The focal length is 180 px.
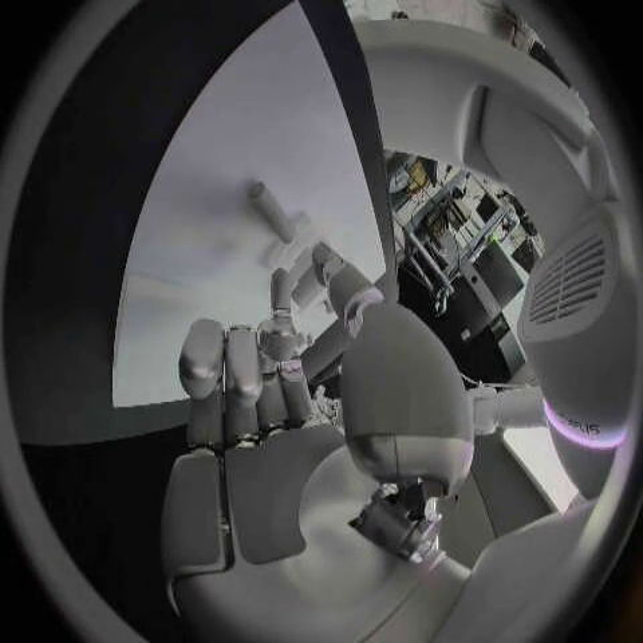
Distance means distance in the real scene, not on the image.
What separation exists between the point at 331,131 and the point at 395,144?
25.4 cm

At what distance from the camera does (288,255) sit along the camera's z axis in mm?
169

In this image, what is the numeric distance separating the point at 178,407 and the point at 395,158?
151.2 centimetres

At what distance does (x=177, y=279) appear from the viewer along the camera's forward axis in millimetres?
119

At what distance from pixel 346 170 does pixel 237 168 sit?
0.311ft

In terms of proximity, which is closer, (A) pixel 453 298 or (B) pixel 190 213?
(B) pixel 190 213

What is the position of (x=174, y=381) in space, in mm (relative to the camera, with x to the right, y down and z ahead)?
(-198, 67, 199)

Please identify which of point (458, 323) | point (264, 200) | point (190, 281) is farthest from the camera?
point (458, 323)

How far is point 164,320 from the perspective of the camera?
0.133 m

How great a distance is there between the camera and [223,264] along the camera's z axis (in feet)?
0.457

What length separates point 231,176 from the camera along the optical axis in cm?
9.5

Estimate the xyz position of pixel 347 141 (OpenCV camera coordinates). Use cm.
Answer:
(2.5, -11.7, 11.8)

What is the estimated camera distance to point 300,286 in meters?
0.190

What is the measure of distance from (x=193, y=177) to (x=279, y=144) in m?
0.058

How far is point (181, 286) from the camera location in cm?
12.5

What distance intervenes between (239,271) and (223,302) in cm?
3.4

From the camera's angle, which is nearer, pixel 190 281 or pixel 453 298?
pixel 190 281

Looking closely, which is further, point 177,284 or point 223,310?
point 223,310

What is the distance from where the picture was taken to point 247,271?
0.161 meters

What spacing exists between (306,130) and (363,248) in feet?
0.557

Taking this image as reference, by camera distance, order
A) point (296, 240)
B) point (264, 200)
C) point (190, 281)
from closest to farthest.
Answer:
point (264, 200) → point (190, 281) → point (296, 240)

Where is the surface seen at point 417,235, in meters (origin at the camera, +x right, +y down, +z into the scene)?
(0.695, -0.475, 1.080)

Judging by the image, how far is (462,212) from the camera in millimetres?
943
